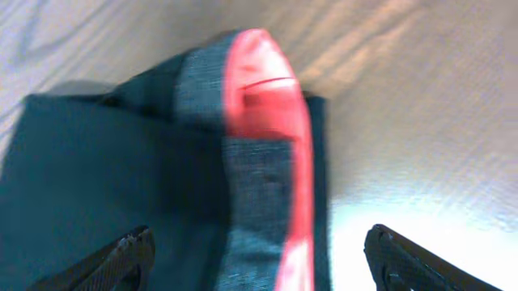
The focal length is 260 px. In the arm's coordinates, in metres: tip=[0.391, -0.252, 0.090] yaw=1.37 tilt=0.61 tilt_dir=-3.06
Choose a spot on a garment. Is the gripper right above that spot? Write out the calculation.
Garment: pixel (175, 154)
Where the gripper would land: (279, 216)
Gap right in the picture ≈ -0.068 m
Gap up in the picture ≈ 0.036 m
Picture right, in the arm's axes = (cos(yaw), sin(yaw)) = (cos(1.37), sin(1.37)) = (0.199, 0.980)
Picture up, in the arm's axes = (-sin(yaw), cos(yaw)) = (-0.980, 0.199)
Move = gap right · picture right + gap up · picture up = -0.068 · (0.199, 0.980) + 0.036 · (-0.980, 0.199) = (-0.049, -0.059) m
Target = tip + move = (0.391, -0.252) + (-0.049, -0.059) = (0.342, -0.311) m
Length of the move = √((-0.049)² + (-0.059)²) = 0.077 m
Lined up (within 0.02 m)? 0.077 ≥ 0.02, so no
